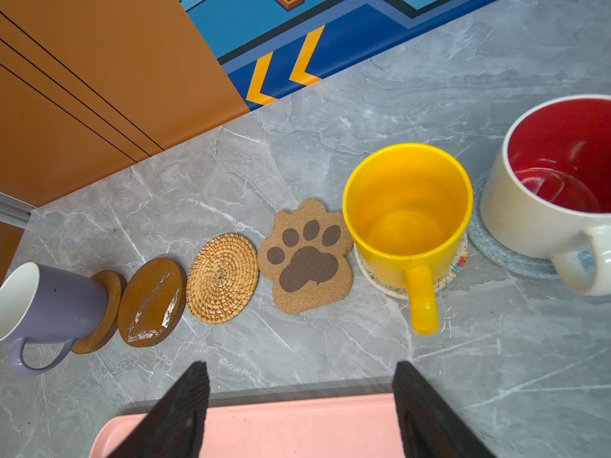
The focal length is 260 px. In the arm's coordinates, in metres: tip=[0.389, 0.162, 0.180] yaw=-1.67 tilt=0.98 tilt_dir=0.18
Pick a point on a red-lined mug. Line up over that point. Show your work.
Red-lined mug: pixel (586, 173)
Going straight down, the gripper lands at: (373, 368)
Offset right in the picture ≈ 0.183 m
Offset up in the picture ≈ 0.126 m
Picture right, in the arm's axes = (cos(yaw), sin(yaw)) = (cos(-1.67), sin(-1.67)) = (-0.099, -0.995)
Picture up, in the arm's axes = (-sin(yaw), cos(yaw)) = (0.995, -0.099)
Move = offset right * picture right + offset up * picture up = 0.183 * (-0.099, -0.995) + 0.126 * (0.995, -0.099) = (0.107, -0.195) m
Target = tip + move = (0.389, 0.162) + (0.107, -0.195) = (0.496, -0.033) m
Distance to move = sqrt(0.107^2 + (-0.195)^2) = 0.222 m
Lined up before the move (within 0.02 m)? 0.222 >= 0.02, so no
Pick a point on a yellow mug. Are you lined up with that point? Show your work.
Yellow mug: pixel (405, 210)
Going straight down, the gripper lands at: (373, 368)
Offset right in the picture ≈ 0.049 m
Offset up in the picture ≈ 0.126 m
Picture right, in the arm's axes = (cos(yaw), sin(yaw)) = (cos(-1.67), sin(-1.67)) = (-0.099, -0.995)
Picture up, in the arm's axes = (-sin(yaw), cos(yaw)) = (0.995, -0.099)
Move = offset right * picture right + offset up * picture up = 0.049 * (-0.099, -0.995) + 0.126 * (0.995, -0.099) = (0.121, -0.061) m
Target = tip + move = (0.389, 0.162) + (0.121, -0.061) = (0.510, 0.101) m
Distance to move = sqrt(0.121^2 + (-0.061)^2) = 0.136 m
Lined up (within 0.02 m)? 0.136 >= 0.02, so no
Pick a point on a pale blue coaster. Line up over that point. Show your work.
Pale blue coaster: pixel (481, 238)
Going straight down, the gripper lands at: (373, 368)
Offset right in the picture ≈ 0.109 m
Offset up in the picture ≈ 0.097 m
Picture right, in the arm's axes = (cos(yaw), sin(yaw)) = (cos(-1.67), sin(-1.67)) = (-0.099, -0.995)
Picture up, in the arm's axes = (-sin(yaw), cos(yaw)) = (0.995, -0.099)
Move = offset right * picture right + offset up * picture up = 0.109 * (-0.099, -0.995) + 0.097 * (0.995, -0.099) = (0.086, -0.118) m
Target = tip + move = (0.389, 0.162) + (0.086, -0.118) = (0.475, 0.044) m
Distance to move = sqrt(0.086^2 + (-0.118)^2) = 0.146 m
Lined up before the move (within 0.02 m)? 0.146 >= 0.02, so no
